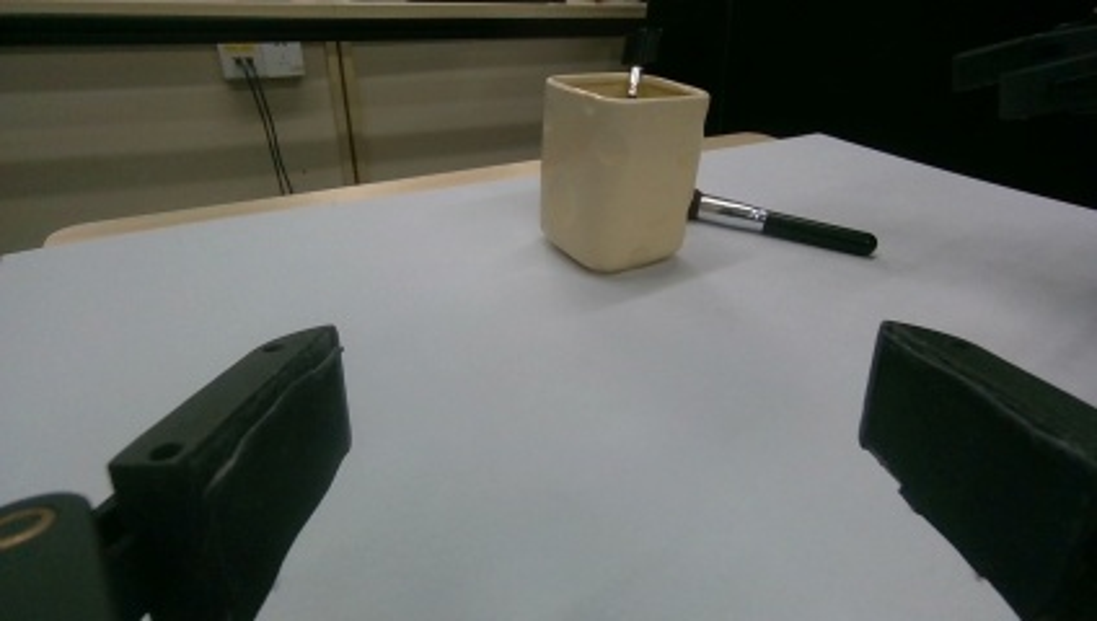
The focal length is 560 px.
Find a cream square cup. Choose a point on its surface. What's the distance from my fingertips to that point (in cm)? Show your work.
Where the fingertips would meet: pixel (597, 347), depth ≈ 11.4 cm
Cream square cup: pixel (619, 141), depth ≈ 30.9 cm
Ahead = object depth - fingertip depth = 30.9 - 11.4 = 19.5 cm
Right of the fingertips ≈ 2.9 cm
Down from the fingertips ≈ -10.1 cm
Total distance = √(ahead² + right² + down²) = √(19.5² + 2.9² + (-10.1)²) = 22.2 cm
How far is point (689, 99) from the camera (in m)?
0.320
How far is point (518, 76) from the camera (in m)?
1.637
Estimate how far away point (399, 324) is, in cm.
30.4
